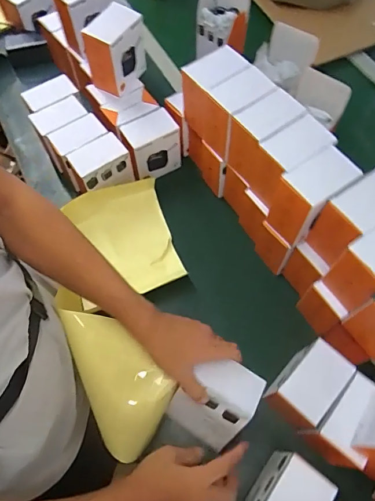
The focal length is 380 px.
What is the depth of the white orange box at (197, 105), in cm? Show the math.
Endpoints: (245, 60), (187, 149)
Actual size ≈ 18.6 cm
Apparent size = √((245 - 187)² + (149 - 60)²) = 106 px
Distance from the camera = focal length × actual size / apparent size = 380 × 18.6 / 106 = 66.7 cm
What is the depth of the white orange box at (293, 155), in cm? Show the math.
Endpoints: (252, 191), (321, 124)
Actual size ≈ 15.2 cm
Apparent size = √((321 - 252)² + (191 - 124)²) = 96 px
Distance from the camera = focal length × actual size / apparent size = 380 × 15.2 / 96 = 60.2 cm
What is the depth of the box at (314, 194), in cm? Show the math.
Endpoints: (343, 154), (272, 227)
Actual size ≈ 15.2 cm
Apparent size = √((343 - 272)² + (227 - 154)²) = 102 px
Distance from the camera = focal length × actual size / apparent size = 380 × 15.2 / 102 = 56.6 cm
